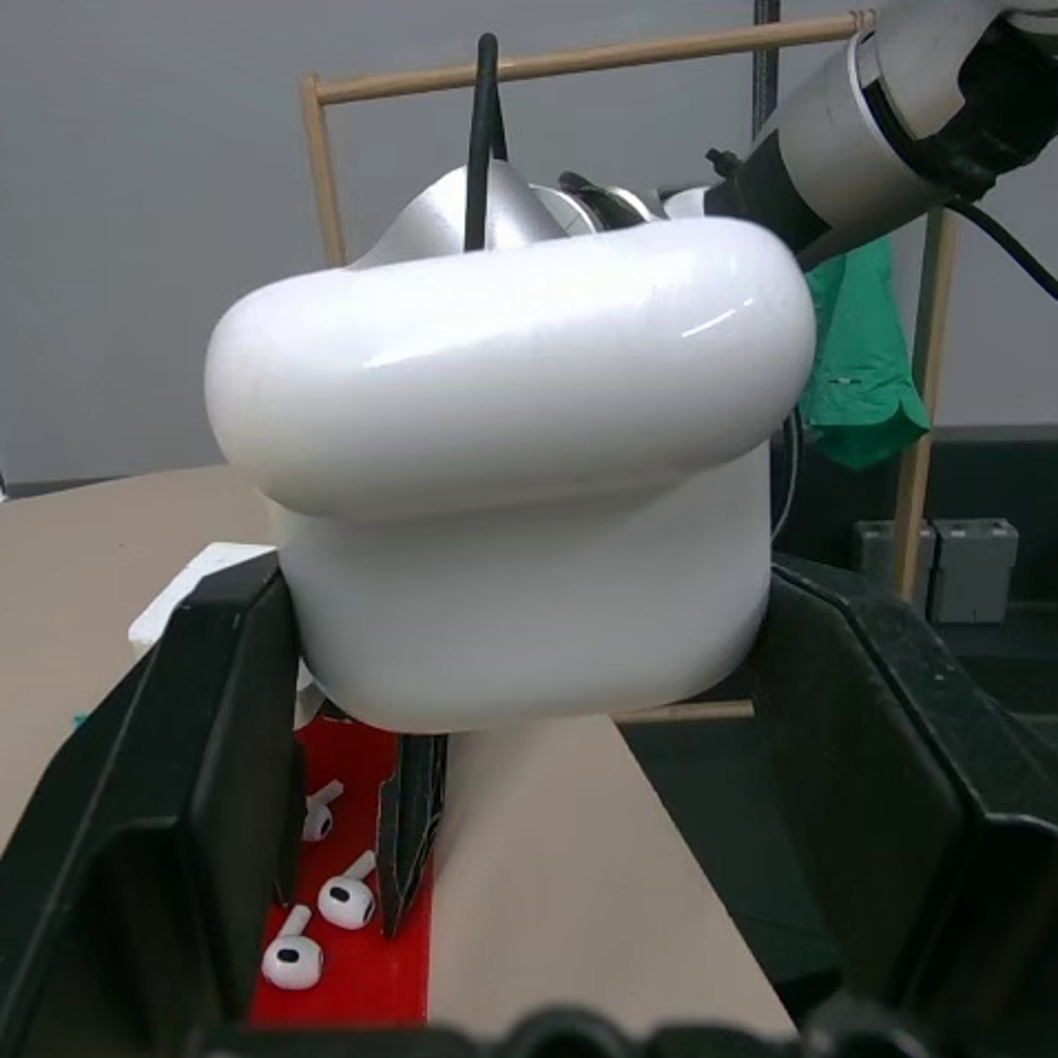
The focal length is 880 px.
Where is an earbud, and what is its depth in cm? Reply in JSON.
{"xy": [293, 957], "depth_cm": 25.4}
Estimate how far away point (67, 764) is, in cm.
6.5
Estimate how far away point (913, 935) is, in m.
0.063
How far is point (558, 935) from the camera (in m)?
0.258
